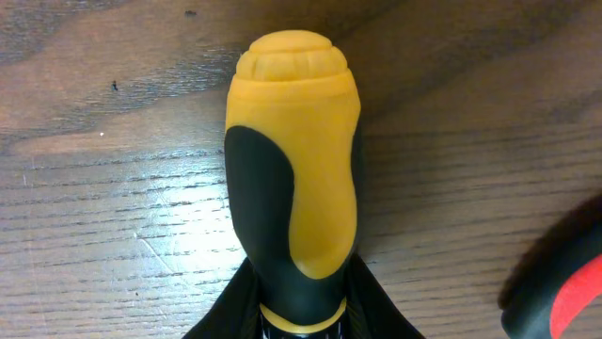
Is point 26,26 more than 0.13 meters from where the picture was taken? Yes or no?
No

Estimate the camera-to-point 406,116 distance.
The range from the camera to point 406,116 is 0.078 meters.

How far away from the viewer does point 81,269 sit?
Looking through the camera, point 81,269 is about 0.100 meters away.

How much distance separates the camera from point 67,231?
Point 67,231 is at a depth of 0.094 meters.

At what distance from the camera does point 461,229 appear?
The estimated depth of point 461,229 from the camera is 0.090 meters.

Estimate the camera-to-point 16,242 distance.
Seen from the camera, point 16,242 lies at a depth of 0.096 meters.

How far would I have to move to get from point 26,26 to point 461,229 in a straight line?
Point 26,26 and point 461,229 sit about 0.127 meters from each other.

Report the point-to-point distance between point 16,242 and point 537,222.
A string stretched from point 16,242 to point 537,222 would measure 0.160 meters.

